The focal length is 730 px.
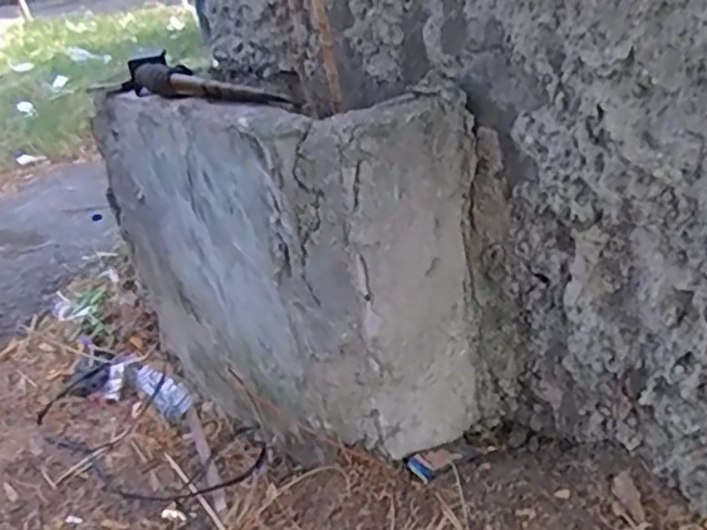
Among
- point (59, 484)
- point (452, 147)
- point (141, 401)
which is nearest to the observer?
point (452, 147)

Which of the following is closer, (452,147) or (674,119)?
(674,119)

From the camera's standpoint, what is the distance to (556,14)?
87.7 centimetres

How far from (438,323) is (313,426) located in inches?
10.28

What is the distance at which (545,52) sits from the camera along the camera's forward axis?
35.53 inches

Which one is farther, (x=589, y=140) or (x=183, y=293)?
(x=183, y=293)

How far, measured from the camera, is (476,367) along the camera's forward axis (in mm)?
1174

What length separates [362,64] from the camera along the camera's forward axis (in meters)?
1.152

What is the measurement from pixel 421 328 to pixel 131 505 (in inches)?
23.84

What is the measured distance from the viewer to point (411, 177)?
98.3cm

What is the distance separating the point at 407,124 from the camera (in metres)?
0.945

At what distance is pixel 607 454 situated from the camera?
3.389ft

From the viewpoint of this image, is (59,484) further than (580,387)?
Yes

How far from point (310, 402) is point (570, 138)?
538 millimetres

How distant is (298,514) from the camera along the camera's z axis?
1.111 meters

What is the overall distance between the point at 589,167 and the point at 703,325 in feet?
0.760

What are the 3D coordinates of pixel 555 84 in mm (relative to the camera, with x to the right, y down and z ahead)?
(246, -217, 906)

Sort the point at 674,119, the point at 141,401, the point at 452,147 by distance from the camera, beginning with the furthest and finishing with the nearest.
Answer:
the point at 141,401, the point at 452,147, the point at 674,119

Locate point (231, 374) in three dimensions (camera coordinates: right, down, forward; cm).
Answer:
(-22.0, 20.0, 132.3)

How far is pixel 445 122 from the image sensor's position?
0.990 metres

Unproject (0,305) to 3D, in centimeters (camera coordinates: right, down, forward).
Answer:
(-86.4, 10.2, 180.9)

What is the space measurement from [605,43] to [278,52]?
62.7 cm

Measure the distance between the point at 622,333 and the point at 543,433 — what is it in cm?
25.6
